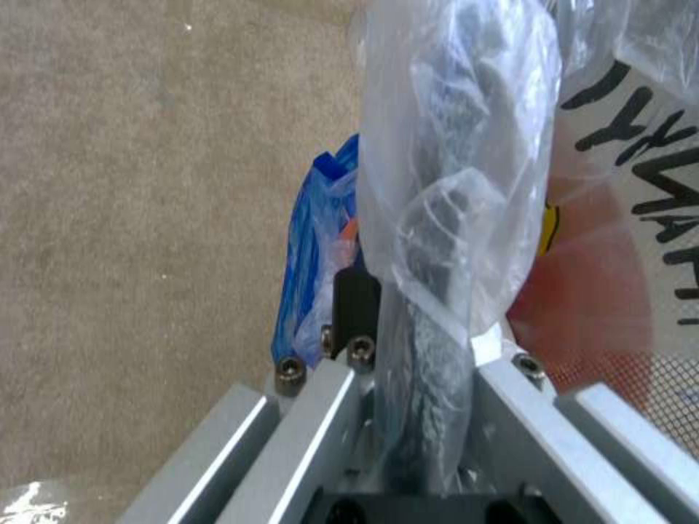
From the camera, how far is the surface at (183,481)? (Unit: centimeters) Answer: approximately 6.6 cm
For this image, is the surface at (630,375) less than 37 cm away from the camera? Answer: yep
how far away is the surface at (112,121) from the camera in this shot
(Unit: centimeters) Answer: approximately 49.7 cm
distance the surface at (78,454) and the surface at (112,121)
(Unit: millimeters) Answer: approximately 333 mm
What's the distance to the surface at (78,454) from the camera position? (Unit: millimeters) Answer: approximately 354 mm
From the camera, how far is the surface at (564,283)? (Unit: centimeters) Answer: approximately 25.3 cm
